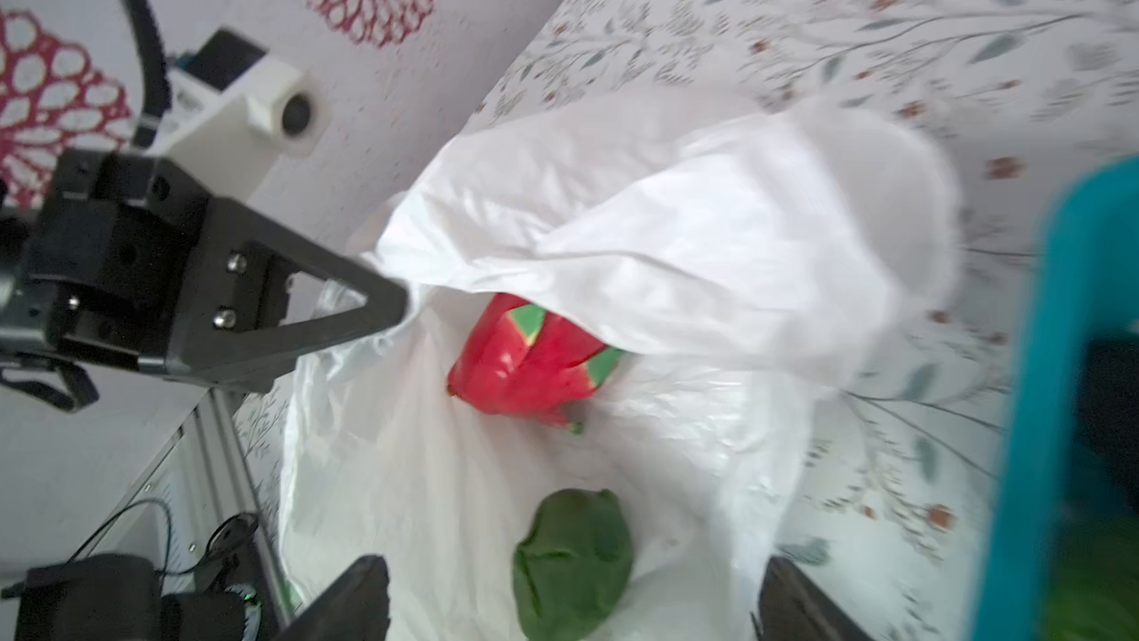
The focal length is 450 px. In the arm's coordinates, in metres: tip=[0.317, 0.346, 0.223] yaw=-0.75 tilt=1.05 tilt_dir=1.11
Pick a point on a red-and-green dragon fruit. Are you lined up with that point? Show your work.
Red-and-green dragon fruit: pixel (533, 364)
Spot straight below the gripper: (730, 592)
Error right in the picture ~ -0.084 m
Error up in the picture ~ 0.114 m
Picture right, in the arm's axes = (cos(yaw), sin(yaw)) = (cos(-0.75), sin(-0.75)) = (0.732, -0.682)
Picture up, in the arm's axes = (-sin(yaw), cos(yaw)) = (0.682, 0.732)
Move = error right * picture right + error up * picture up = -0.084 * (0.732, -0.682) + 0.114 * (0.682, 0.732) = (0.016, 0.141) m
New position = tip + move = (0.317, 0.346) + (0.016, 0.141) = (0.333, 0.487) m
Length of the move = sqrt(0.016**2 + 0.141**2) = 0.142 m
Lined up (within 0.02 m)? 0.142 >= 0.02, so no
